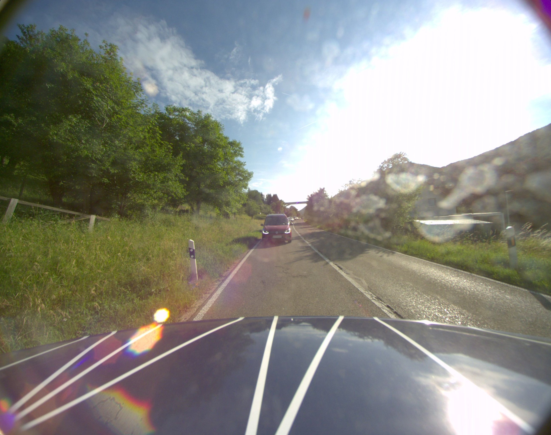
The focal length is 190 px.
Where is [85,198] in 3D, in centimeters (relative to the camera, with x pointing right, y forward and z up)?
(-763, 775, 85)

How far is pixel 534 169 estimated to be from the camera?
85.1 feet

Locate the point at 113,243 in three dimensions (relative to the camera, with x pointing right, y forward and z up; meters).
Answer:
(-5.10, 6.04, -0.74)

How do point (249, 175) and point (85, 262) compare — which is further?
point (249, 175)

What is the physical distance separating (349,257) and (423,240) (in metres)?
5.45

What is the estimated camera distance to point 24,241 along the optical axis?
4.67 meters

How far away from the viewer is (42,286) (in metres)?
3.30

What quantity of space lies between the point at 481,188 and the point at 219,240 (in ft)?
136

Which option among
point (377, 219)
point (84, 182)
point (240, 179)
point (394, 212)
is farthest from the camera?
point (240, 179)

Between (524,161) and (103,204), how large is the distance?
4609cm

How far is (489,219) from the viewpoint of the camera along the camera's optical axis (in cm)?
2172

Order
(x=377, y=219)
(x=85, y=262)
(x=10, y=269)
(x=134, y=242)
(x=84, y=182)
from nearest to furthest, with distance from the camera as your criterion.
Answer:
1. (x=10, y=269)
2. (x=85, y=262)
3. (x=134, y=242)
4. (x=84, y=182)
5. (x=377, y=219)

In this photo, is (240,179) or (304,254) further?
(240,179)

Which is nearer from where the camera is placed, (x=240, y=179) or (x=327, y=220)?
(x=240, y=179)

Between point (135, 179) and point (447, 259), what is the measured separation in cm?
1159

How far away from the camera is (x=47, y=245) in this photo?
477cm

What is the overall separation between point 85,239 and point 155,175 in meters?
5.12

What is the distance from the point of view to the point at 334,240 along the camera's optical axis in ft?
42.3

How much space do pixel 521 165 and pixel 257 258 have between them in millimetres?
40977

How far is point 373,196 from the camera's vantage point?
1450 centimetres

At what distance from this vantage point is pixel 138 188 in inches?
375

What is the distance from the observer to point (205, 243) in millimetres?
8664

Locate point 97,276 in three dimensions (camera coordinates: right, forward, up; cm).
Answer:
(-403, 435, -126)
